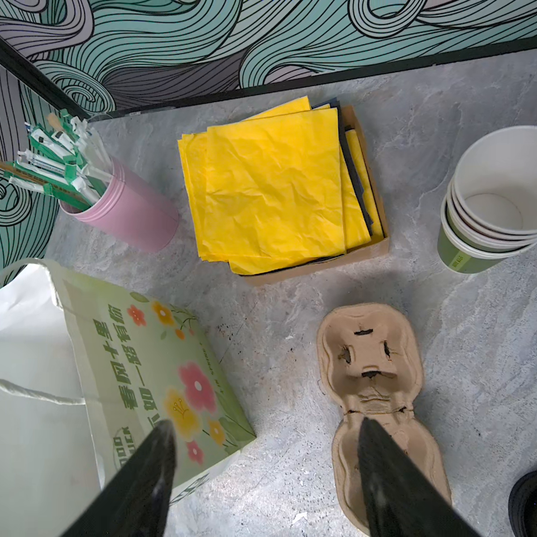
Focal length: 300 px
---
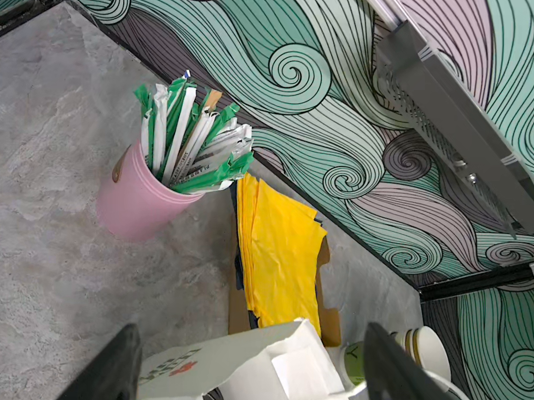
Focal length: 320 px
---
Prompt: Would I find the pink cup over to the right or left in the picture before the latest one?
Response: left

